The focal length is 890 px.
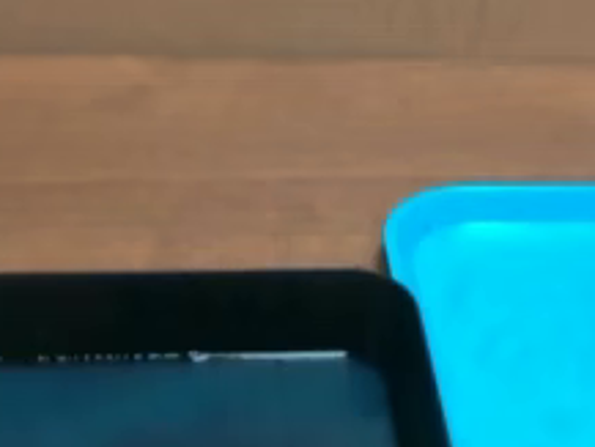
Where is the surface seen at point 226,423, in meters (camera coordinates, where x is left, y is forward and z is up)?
(0.025, 0.320, -0.072)

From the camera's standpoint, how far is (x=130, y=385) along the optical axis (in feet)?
1.105

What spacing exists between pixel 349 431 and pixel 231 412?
1.72 inches

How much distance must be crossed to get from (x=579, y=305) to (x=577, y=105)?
0.216 m

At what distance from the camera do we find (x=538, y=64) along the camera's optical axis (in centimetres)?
61.5

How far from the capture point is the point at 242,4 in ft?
1.973

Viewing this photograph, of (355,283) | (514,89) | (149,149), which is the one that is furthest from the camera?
(514,89)

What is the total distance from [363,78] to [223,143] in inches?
5.04

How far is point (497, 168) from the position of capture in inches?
19.44

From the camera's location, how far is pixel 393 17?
1.995 feet

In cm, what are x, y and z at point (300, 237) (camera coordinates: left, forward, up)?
(-0.2, 43.2, -0.7)

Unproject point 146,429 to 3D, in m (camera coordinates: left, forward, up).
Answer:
(0.053, 0.319, -0.073)

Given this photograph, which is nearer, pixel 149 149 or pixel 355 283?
pixel 355 283

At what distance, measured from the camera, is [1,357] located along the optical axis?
344 mm

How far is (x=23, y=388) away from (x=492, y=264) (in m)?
0.209

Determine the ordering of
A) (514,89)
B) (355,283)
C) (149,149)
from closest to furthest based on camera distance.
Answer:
(355,283)
(149,149)
(514,89)

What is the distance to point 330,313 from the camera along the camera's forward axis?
1.119ft

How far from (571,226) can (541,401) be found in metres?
0.130

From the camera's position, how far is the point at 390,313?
33.3 cm

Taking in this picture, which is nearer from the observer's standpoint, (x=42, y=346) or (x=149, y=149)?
(x=42, y=346)

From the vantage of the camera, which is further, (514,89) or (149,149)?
(514,89)

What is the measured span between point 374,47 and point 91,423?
378 millimetres

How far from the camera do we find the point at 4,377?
13.33 inches
